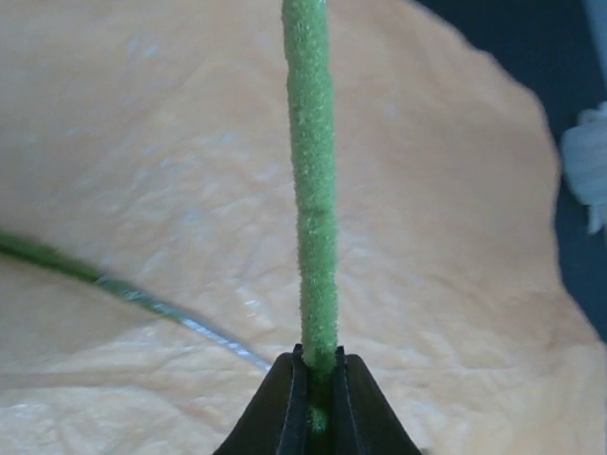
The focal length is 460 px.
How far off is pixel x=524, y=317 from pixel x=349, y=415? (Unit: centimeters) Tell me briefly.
I'd say 29.6 cm.
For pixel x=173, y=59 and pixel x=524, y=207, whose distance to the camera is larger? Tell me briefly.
Pixel x=524, y=207 is more distant.
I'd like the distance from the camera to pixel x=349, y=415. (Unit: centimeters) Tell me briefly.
6.5 cm from the camera.
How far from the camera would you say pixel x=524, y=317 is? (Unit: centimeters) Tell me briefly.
31.8 cm.
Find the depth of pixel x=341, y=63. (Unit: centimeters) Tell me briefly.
Its depth is about 25.6 cm.
